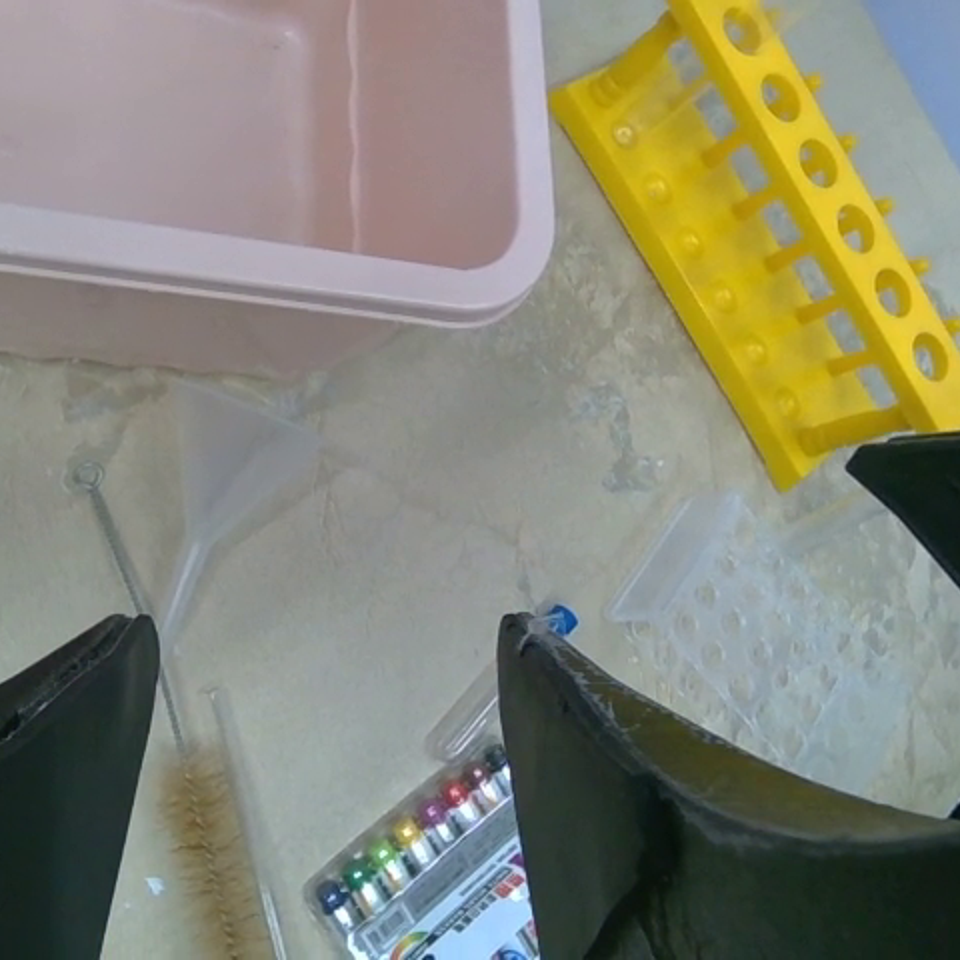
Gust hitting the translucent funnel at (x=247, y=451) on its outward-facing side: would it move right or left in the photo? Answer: Right
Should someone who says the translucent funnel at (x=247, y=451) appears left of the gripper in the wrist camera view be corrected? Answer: No
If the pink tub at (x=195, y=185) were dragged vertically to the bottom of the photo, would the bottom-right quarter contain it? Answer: No
